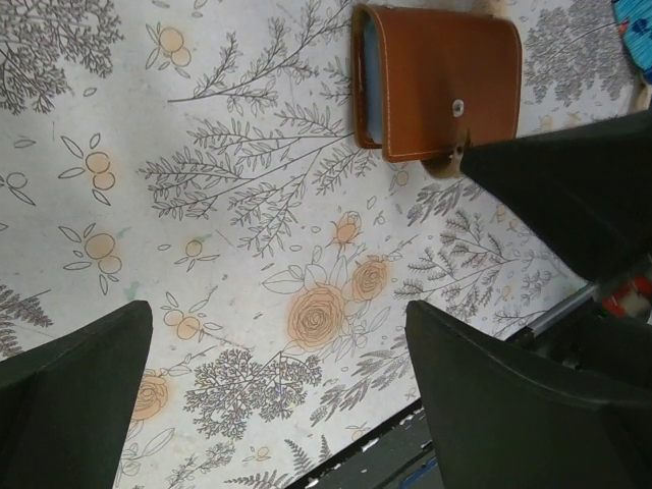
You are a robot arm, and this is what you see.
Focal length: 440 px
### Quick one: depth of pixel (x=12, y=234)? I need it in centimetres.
around 16.7 cm

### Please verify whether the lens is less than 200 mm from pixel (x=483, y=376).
yes

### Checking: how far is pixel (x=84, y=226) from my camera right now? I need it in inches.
around 7.1 in

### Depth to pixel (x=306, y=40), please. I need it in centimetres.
around 21.5 cm

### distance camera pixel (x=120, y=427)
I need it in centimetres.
around 11.4 cm

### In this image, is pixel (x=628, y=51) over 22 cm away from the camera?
yes

